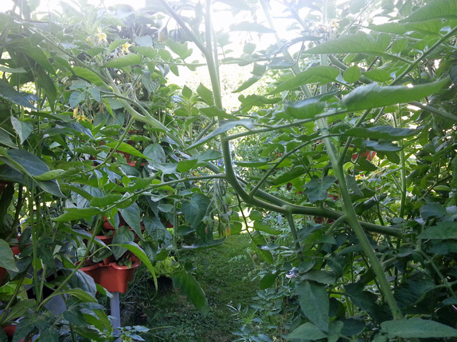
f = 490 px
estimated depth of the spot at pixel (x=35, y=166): 101.9 centimeters
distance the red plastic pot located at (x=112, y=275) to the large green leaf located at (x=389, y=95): 142.6 centimeters
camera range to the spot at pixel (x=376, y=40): 79.2 centimeters
